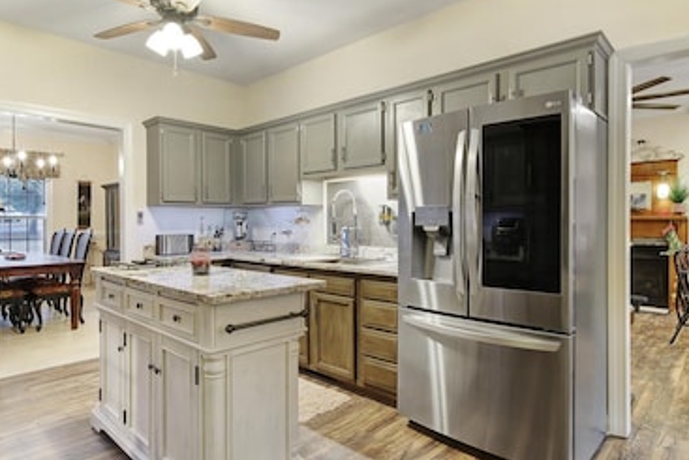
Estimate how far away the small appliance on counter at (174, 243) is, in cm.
453.5
